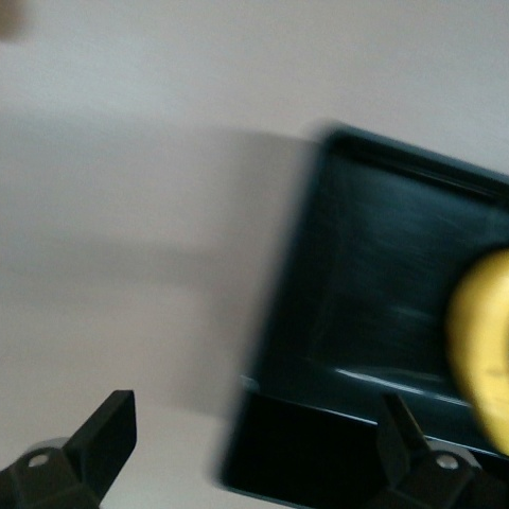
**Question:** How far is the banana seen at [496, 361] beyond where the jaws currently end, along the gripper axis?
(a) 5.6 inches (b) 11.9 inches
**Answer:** (a) 5.6 inches

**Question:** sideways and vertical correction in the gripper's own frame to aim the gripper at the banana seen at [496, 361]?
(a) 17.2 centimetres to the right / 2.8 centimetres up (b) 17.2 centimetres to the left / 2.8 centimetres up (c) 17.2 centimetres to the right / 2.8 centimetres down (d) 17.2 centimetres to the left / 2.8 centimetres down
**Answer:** (c) 17.2 centimetres to the right / 2.8 centimetres down

